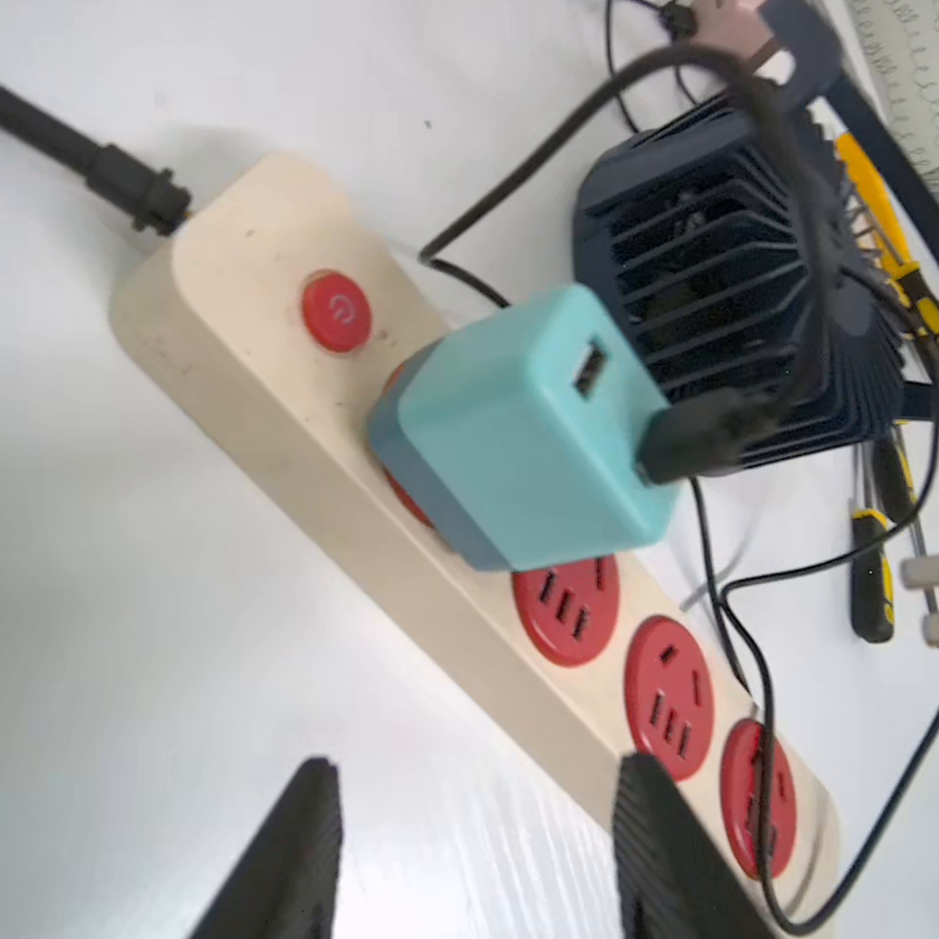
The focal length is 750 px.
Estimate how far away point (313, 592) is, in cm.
16.4
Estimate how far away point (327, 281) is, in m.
0.152
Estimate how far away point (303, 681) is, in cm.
15.7
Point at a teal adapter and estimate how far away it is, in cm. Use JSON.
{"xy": [511, 419], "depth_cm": 12.4}
